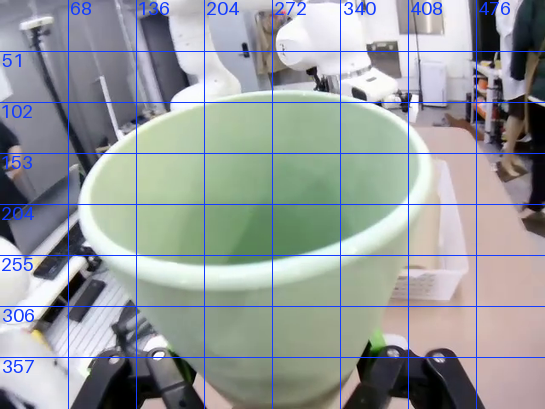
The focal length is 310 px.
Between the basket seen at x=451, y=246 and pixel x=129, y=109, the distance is 3.5 metres.
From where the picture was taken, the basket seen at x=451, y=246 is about 0.4 metres away.
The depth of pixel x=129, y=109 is 3.1 metres.
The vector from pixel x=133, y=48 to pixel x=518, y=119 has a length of 4.0 metres.
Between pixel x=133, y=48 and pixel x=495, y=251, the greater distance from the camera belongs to pixel x=133, y=48.
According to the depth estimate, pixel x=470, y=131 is 2.8 metres from the camera.
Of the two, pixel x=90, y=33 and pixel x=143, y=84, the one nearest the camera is pixel x=90, y=33.
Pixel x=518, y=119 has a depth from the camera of 1.7 metres.
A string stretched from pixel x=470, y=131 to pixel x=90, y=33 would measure 4.1 metres.
